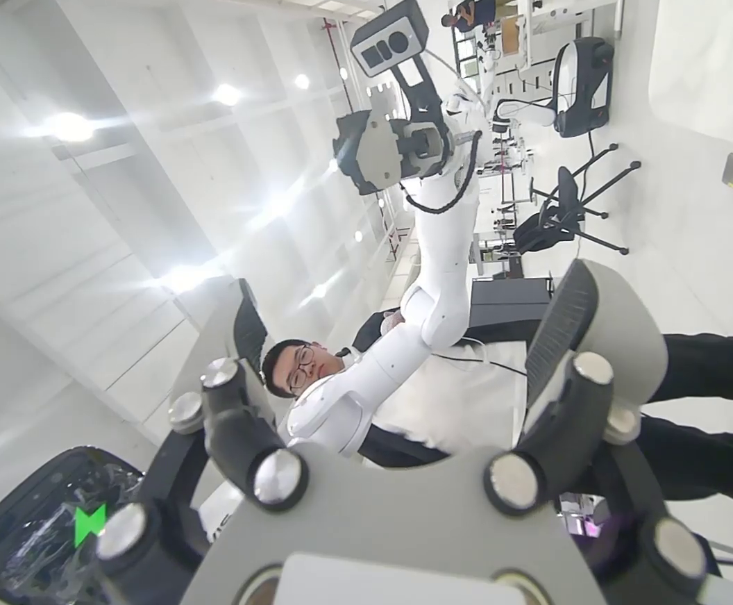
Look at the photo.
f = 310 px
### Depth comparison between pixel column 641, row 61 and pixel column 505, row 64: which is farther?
Pixel column 505, row 64.

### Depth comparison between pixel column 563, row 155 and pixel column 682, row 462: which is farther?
Pixel column 563, row 155.

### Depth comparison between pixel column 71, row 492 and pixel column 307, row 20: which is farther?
Pixel column 307, row 20.

